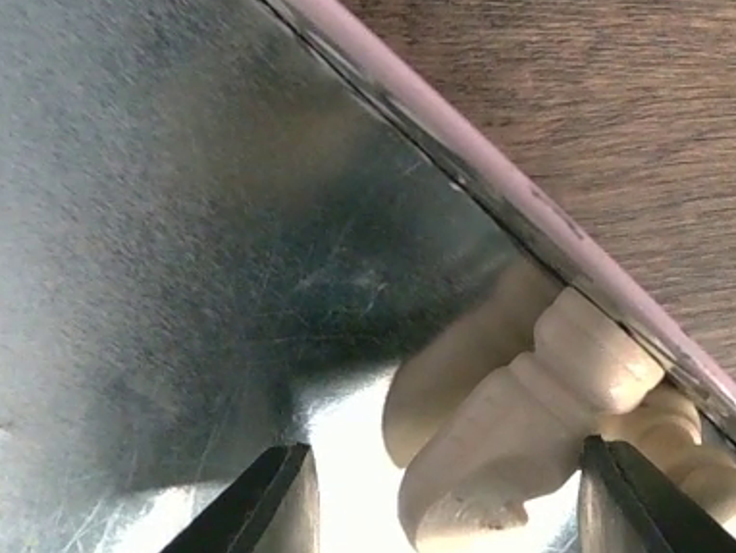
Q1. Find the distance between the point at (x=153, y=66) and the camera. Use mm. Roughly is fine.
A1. 91

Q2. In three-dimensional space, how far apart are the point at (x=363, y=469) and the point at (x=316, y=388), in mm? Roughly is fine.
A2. 14

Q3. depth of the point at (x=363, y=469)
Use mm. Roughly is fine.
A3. 110

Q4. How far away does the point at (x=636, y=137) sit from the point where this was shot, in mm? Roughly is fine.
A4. 104

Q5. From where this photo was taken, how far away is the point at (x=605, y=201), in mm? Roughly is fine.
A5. 106

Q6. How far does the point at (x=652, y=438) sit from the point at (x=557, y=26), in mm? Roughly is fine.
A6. 57

